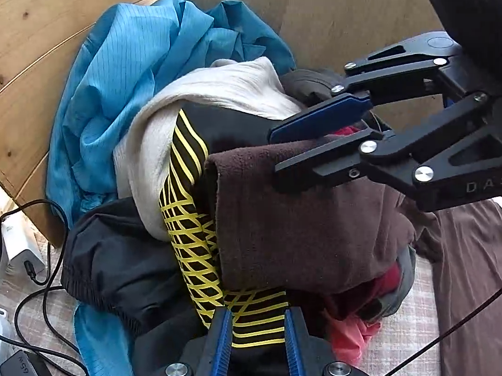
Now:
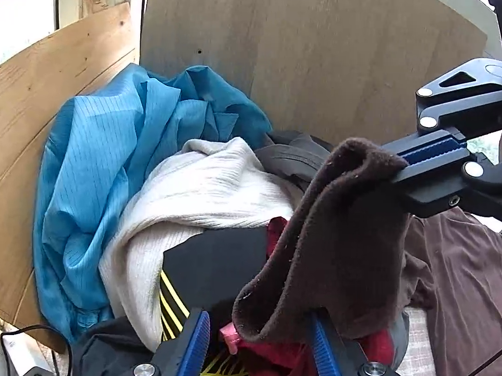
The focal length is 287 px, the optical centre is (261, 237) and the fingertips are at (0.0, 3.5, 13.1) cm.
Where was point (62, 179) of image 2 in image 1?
[97, 60]
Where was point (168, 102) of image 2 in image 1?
[202, 24]
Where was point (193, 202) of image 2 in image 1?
[216, 89]
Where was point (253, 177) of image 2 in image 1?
[274, 93]
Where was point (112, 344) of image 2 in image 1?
[112, 226]
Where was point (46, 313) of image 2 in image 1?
[51, 194]
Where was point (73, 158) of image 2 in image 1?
[111, 44]
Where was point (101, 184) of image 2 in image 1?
[132, 73]
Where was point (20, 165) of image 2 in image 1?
[56, 54]
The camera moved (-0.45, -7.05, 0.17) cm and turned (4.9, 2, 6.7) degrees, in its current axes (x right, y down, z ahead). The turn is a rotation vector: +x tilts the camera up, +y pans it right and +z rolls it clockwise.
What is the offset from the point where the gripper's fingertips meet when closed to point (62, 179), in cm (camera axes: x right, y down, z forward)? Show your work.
In image 1: (97, 60)
Lens distortion: too large to triangulate
Depth by eye ≈ 18.1 cm
Right of the camera ≈ -15.5 cm
Down from the camera ≈ -4.6 cm
From the fingertips = (right, down, depth) − fingertips = (-15.5, -4.6, 18.1) − (0.0, 3.5, 13.1) = (-15.5, -8.1, 5.0) cm
If I closed now, would that point be between the fingertips? no
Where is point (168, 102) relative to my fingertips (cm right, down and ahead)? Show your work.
In image 1: (202, 24)
Lens distortion: too large to triangulate
Depth by eye ≈ 27.8 cm
Right of the camera ≈ -10.2 cm
Down from the camera ≈ -14.9 cm
From the fingertips = (right, down, depth) − fingertips = (-10.2, -14.9, 27.8) − (0.0, 3.5, 13.1) = (-10.2, -18.4, 14.7) cm
If I closed now, would that point be between the fingertips? no
